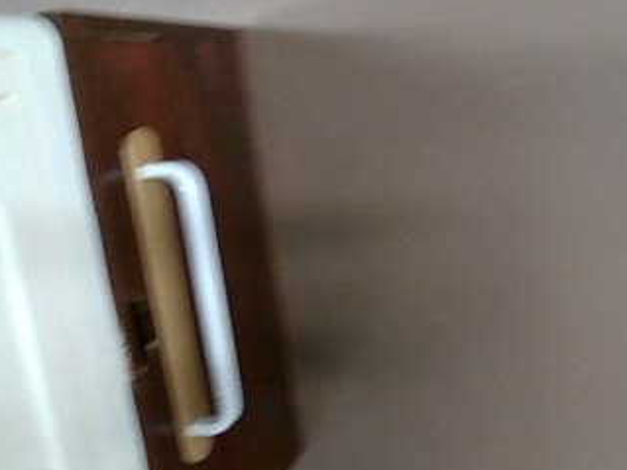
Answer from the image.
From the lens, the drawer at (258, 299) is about 58cm away.
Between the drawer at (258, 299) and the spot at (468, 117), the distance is 20cm.
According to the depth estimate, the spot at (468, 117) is 53cm from the camera.
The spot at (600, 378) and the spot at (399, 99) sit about 25cm from each other.
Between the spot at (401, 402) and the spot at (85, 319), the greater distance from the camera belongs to the spot at (401, 402).
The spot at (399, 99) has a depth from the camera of 55cm.
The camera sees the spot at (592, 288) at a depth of 53cm.
